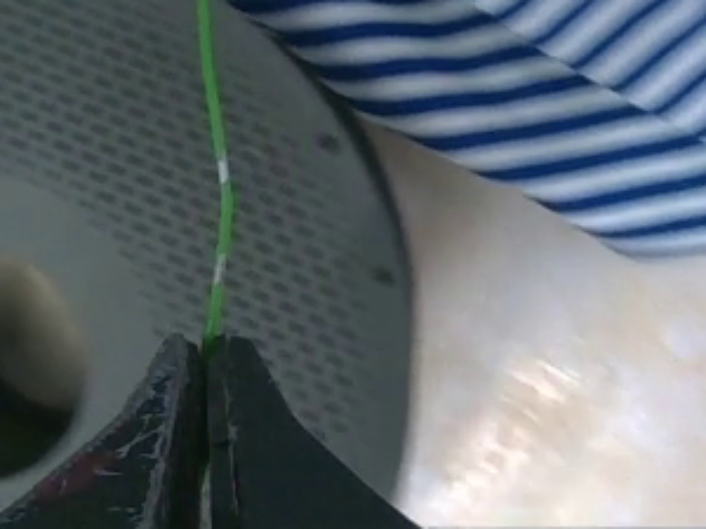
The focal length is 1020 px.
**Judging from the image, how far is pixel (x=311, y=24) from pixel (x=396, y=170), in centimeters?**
5.5 centimeters

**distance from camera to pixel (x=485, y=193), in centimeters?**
27.8 centimeters

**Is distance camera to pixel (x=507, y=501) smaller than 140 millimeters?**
No

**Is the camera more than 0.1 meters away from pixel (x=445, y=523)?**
Yes

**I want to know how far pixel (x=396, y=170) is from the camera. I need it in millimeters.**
278 millimeters

